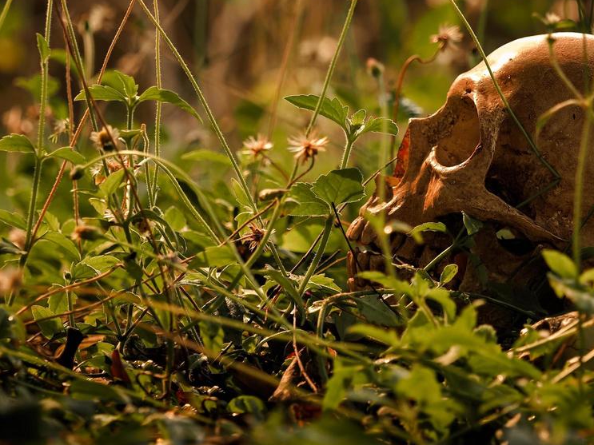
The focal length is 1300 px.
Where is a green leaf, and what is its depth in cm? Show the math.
Location: (325, 109)
Edge pixels: (288, 96), (347, 116)
Apparent size = √((347 - 288)² + (116 - 96)²) = 62 px
Real size ≈ 2.8 cm
Distance = focal length × real size / apparent size = 1300 × 2.8 / 62 = 58.7 cm
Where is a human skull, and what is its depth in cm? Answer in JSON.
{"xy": [530, 187], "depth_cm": 60.3}
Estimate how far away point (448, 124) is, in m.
0.63
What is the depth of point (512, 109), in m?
0.60
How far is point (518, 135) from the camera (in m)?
0.61
